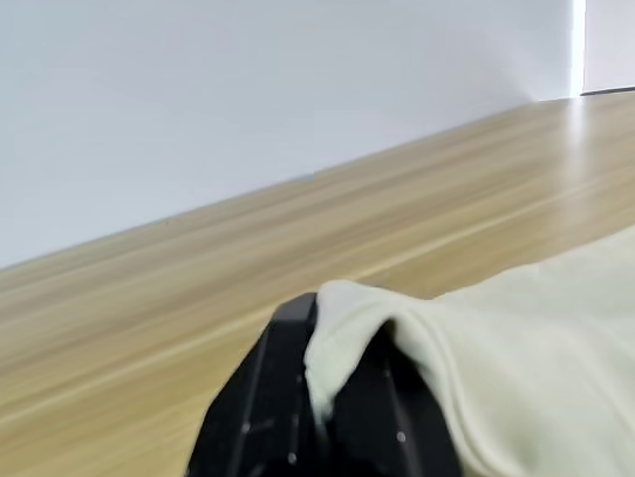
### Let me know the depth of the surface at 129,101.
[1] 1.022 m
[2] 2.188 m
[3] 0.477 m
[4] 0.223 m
[3] 0.477 m

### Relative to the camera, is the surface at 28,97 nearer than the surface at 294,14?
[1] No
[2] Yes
[2] Yes

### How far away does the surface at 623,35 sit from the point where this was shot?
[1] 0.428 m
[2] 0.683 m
[2] 0.683 m

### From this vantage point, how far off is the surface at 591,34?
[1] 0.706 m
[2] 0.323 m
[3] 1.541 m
[1] 0.706 m

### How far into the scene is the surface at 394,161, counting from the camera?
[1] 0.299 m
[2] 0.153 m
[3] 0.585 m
[3] 0.585 m

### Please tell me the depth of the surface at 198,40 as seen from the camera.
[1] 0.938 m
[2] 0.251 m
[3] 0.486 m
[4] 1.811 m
[3] 0.486 m

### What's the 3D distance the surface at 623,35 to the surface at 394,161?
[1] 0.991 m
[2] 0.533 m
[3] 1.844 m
[2] 0.533 m

